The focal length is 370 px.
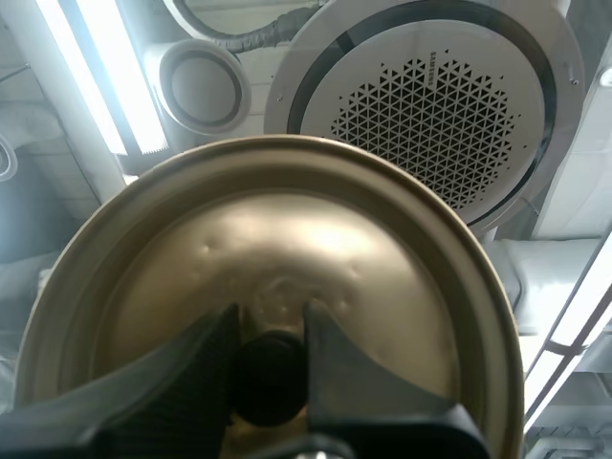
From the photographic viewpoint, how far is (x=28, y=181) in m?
2.477

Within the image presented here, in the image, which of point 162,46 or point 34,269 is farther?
point 34,269

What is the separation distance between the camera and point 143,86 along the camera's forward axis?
1215mm

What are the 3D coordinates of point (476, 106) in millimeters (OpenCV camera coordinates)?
(479, -357, 1081)

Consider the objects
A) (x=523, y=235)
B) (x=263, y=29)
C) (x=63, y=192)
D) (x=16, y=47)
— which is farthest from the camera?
(x=63, y=192)

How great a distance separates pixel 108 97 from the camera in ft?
4.022

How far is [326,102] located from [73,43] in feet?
2.604

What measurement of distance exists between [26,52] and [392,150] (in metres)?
1.437

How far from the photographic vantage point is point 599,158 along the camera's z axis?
1643mm

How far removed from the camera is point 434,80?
3.420ft

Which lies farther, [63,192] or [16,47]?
[63,192]

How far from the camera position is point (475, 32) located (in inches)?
37.87

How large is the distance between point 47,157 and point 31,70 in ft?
3.482

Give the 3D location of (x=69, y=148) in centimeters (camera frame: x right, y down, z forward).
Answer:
(-154.3, -50.7, 233.5)

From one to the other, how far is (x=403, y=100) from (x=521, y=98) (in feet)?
1.119

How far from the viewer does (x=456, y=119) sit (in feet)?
3.638

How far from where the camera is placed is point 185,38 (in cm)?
125.9

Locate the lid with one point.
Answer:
(286, 230)
